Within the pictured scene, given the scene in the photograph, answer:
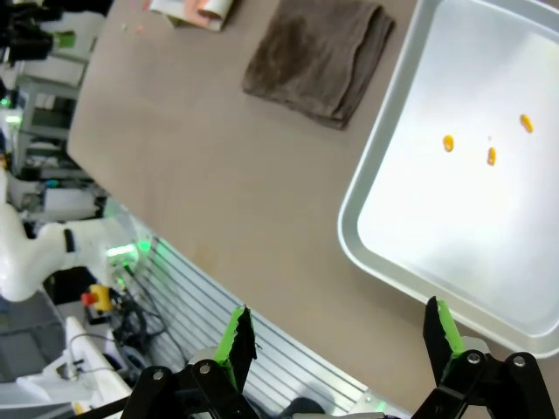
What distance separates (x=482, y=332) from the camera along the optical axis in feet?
0.829

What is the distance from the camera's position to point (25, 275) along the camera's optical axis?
48.3 centimetres

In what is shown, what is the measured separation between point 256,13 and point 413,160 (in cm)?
30.4

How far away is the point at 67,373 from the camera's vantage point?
750mm

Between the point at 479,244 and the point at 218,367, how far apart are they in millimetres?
287

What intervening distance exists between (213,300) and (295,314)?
285 millimetres

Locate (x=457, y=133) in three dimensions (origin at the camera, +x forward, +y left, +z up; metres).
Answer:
(0.279, -0.185, 0.086)

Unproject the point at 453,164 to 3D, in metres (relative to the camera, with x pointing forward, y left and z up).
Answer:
(0.283, -0.180, 0.055)

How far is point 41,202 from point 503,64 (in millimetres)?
2449

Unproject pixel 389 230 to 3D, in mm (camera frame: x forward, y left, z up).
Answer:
(321, -121, -12)

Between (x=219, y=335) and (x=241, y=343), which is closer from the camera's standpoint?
(x=241, y=343)

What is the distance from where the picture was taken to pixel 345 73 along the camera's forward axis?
321 mm

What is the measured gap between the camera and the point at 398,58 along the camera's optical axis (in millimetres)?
281

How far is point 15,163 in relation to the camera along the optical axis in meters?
1.475

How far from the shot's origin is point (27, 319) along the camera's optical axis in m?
3.199

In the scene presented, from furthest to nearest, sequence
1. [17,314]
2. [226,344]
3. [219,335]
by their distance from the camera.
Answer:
[17,314]
[219,335]
[226,344]

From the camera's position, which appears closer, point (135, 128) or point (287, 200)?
point (287, 200)

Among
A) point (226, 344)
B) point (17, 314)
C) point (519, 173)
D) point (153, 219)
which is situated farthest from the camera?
point (17, 314)

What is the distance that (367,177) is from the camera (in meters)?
0.318

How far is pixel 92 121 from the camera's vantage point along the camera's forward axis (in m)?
0.631

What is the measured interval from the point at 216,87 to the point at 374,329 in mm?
387

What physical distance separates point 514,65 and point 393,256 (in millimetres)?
250

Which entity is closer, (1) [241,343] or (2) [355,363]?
(1) [241,343]
